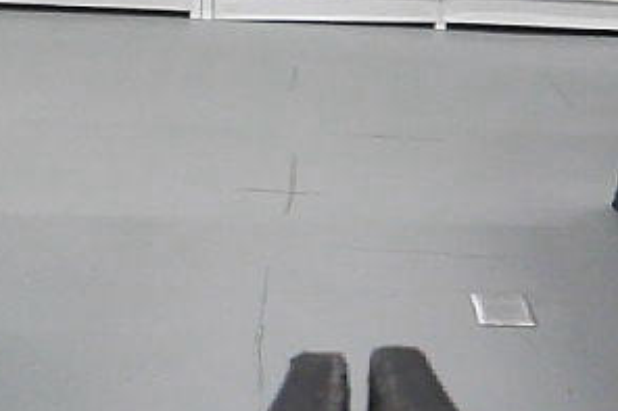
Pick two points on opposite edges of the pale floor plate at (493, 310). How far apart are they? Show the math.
Physical span ≈ 11.5 cm
Edges: (472, 309), (530, 312)
Span in the image = √((530 - 472)² + (312 - 309)²) = 58 px
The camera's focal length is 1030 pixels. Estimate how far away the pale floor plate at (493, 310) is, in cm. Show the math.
Distance from the camera = focal length × physical span / span in the image = 1030 × 11.5 / 58 = 204.2 cm
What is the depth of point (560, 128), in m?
3.060
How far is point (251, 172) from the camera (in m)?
2.639
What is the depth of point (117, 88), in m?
3.201
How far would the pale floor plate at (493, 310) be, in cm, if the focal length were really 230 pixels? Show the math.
Distance from the camera = focal length × physical span / span in the image = 230 × 11.5 / 58 = 45.6 cm
